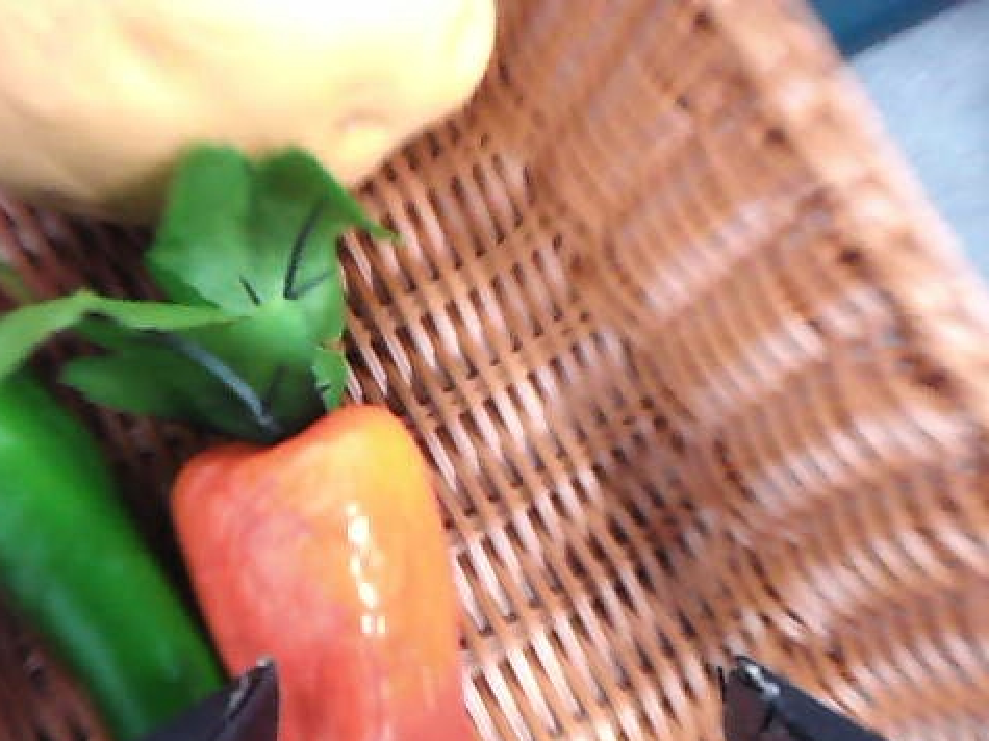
Since the green vegetable at [9, 500] won't move, the red-orange carrot at [346, 690] must go to the left in the image to meet it.
Moving the red-orange carrot at [346, 690] over to the wicker basket at [696, 417] requires a horizontal shift in the frame to the right.
The wicker basket at [696, 417] is the target; the vertical direction the red-orange carrot at [346, 690] needs to travel in the image is up.
